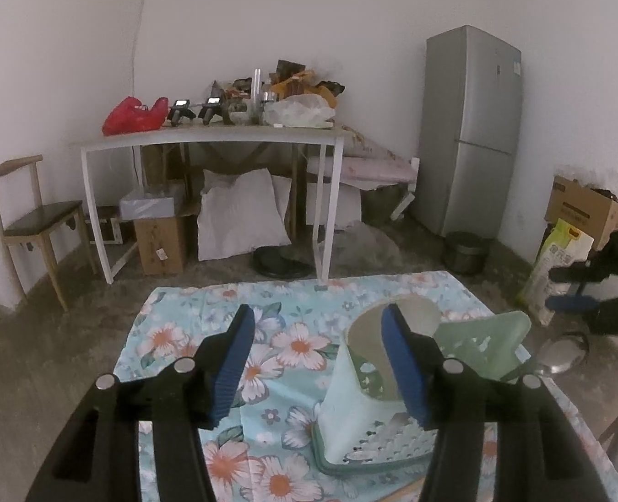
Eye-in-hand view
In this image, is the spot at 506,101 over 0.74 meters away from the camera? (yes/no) yes
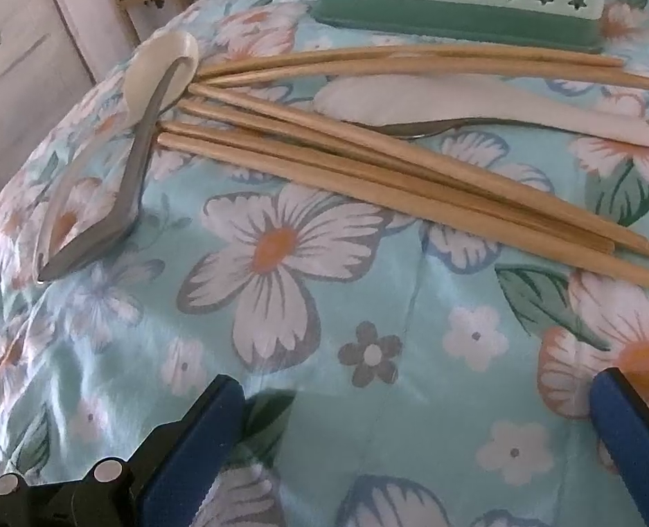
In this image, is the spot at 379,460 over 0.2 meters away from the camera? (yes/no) no
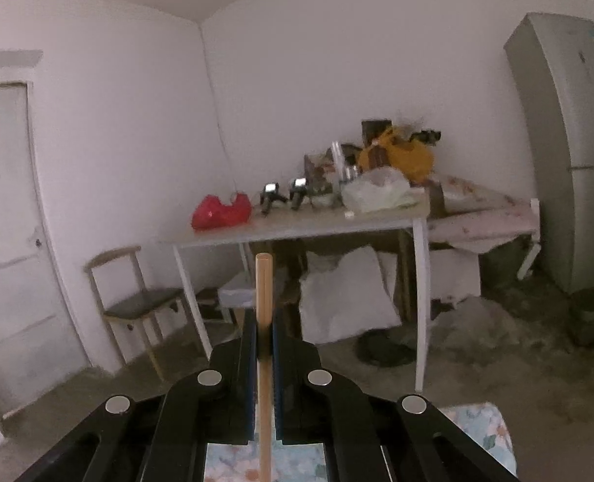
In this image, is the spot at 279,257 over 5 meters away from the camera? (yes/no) no
